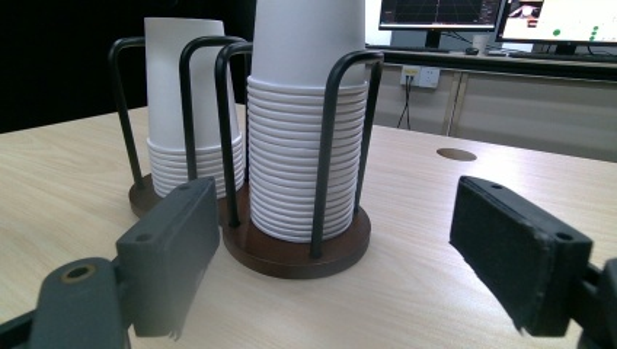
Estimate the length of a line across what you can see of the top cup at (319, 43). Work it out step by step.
Actual size: about 6.2 cm
Endpoints: (253, 43), (364, 43)
Size in pixels = 364 - 253 = 111 px
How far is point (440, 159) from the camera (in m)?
0.398
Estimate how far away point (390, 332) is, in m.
0.160
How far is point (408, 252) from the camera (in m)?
0.219
